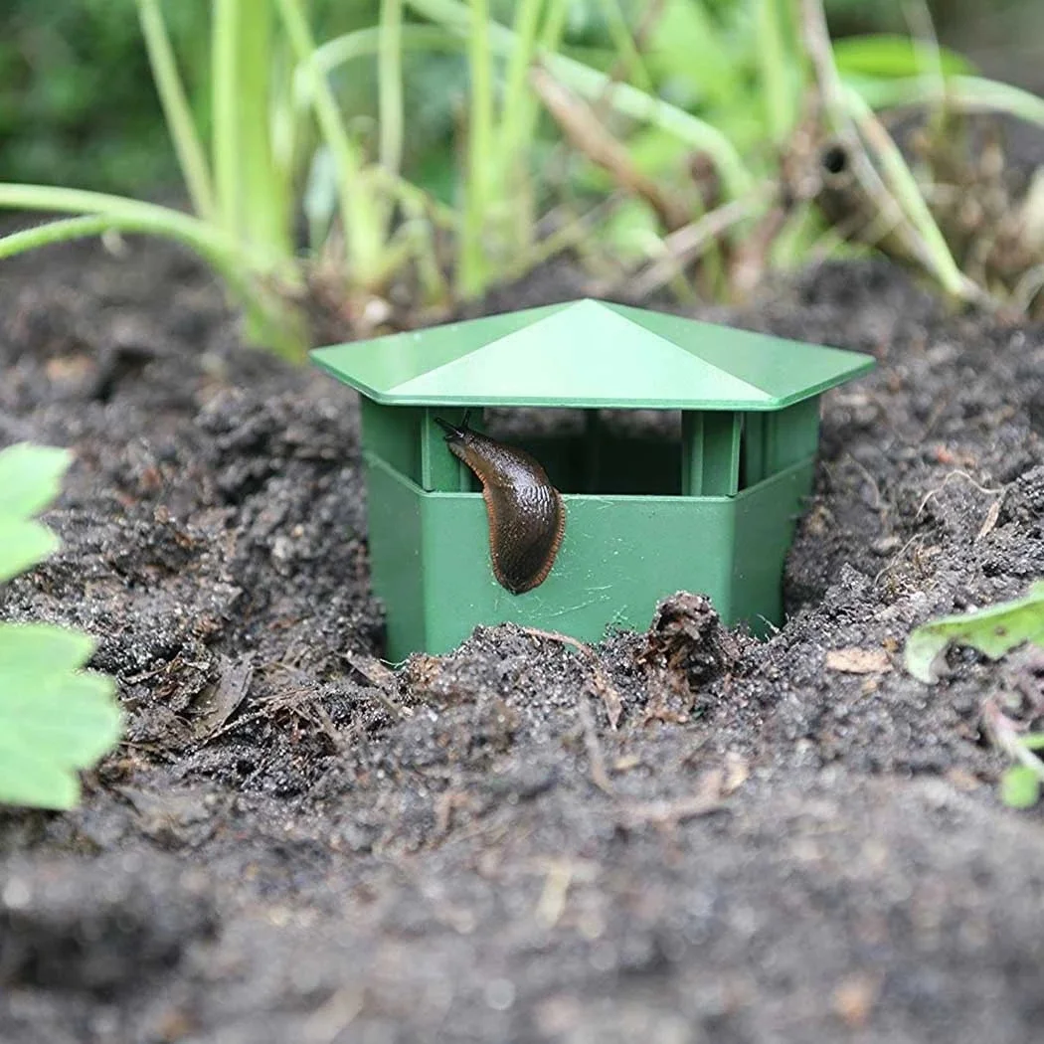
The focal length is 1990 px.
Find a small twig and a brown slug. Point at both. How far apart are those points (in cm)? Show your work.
Small twig: pixel (603, 145), depth ≈ 70.1 cm
Brown slug: pixel (512, 507), depth ≈ 48.2 cm
Gap across the image ≈ 13.3 cm
Depth gap = 70.1 - 48.2 = 21.9 cm
Straight-line distance = √(gap across the image² + depth gap²) = √(13.3² + 21.9²) = 25.6 cm
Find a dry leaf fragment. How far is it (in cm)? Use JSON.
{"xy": [858, 661], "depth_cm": 45.0}
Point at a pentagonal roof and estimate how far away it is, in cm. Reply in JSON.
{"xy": [588, 362], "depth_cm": 48.3}
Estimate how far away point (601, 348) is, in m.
0.488
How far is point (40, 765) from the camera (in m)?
0.381
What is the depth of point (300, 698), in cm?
48.6
